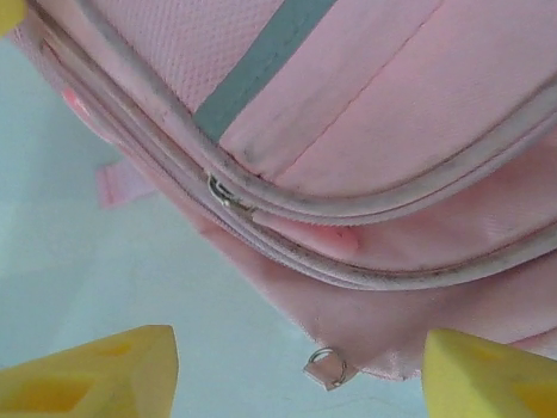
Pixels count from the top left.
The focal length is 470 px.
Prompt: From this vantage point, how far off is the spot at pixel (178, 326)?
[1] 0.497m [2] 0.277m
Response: [2] 0.277m

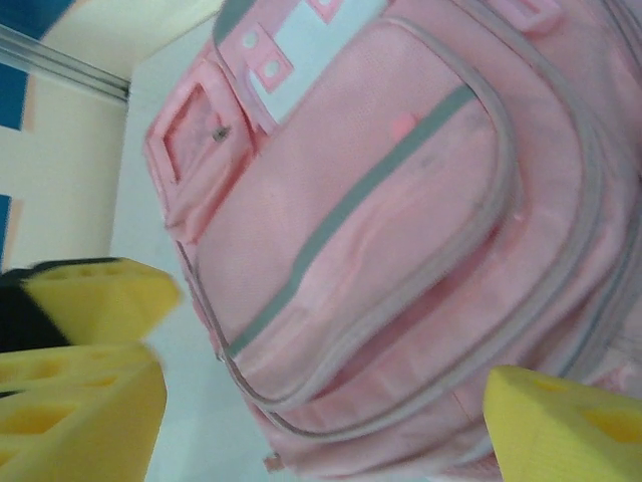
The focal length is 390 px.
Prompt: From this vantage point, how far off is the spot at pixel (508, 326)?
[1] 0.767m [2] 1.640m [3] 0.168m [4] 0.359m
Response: [3] 0.168m

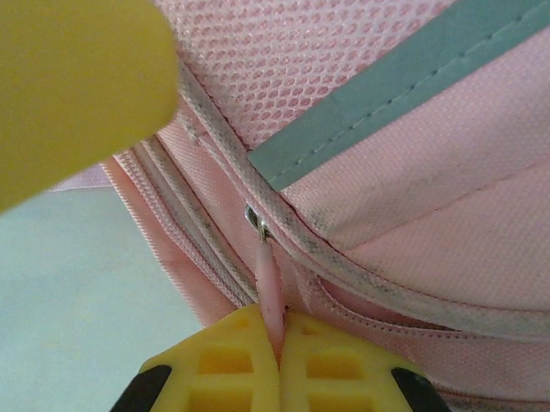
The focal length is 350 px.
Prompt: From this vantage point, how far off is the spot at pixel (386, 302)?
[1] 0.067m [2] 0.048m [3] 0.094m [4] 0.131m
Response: [1] 0.067m

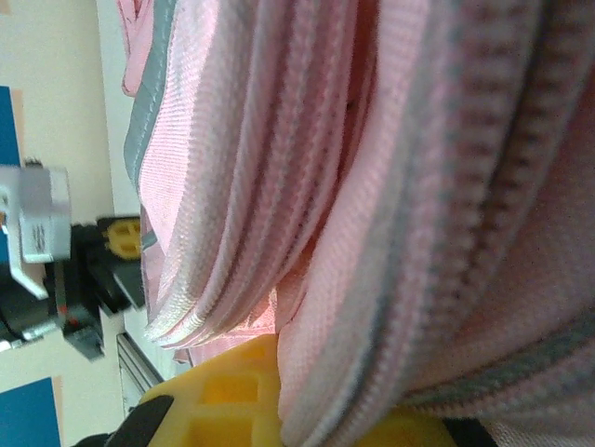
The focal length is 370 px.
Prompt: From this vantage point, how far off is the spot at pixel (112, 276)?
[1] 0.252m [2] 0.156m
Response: [1] 0.252m

